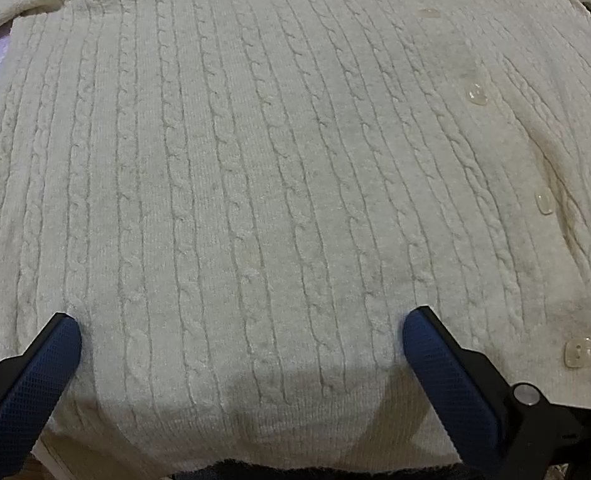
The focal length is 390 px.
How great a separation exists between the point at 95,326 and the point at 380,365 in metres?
0.083

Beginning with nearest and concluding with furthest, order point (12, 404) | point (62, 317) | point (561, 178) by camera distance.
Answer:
1. point (12, 404)
2. point (62, 317)
3. point (561, 178)

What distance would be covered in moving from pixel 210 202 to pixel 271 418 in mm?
68

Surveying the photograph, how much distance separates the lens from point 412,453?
4.29 inches

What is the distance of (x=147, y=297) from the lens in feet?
0.347

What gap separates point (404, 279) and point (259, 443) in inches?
2.57

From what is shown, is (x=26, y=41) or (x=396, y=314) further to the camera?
(x=26, y=41)

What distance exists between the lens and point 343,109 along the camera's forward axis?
5.42 inches

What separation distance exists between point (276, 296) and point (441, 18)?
167 millimetres

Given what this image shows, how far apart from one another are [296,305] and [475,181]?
0.080 meters

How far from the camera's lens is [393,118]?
139 millimetres

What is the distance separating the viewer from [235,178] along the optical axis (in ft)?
0.404

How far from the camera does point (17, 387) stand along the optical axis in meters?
0.065

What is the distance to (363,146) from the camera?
0.433 feet

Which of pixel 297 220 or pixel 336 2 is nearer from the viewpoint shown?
pixel 297 220

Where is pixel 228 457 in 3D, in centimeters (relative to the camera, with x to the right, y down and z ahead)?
(-1.8, 6.8, 10.6)

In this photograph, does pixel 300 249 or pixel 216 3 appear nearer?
pixel 300 249

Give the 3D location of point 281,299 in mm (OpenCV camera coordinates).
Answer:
(-4, 17, 110)

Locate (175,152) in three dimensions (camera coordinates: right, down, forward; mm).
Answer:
(-40, -29, 124)

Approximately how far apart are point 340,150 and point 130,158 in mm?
72

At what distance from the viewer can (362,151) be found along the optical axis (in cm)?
13.1

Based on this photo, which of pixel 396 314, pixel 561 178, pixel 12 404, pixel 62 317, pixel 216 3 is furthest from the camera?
pixel 216 3

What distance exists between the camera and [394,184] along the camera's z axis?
0.128 m
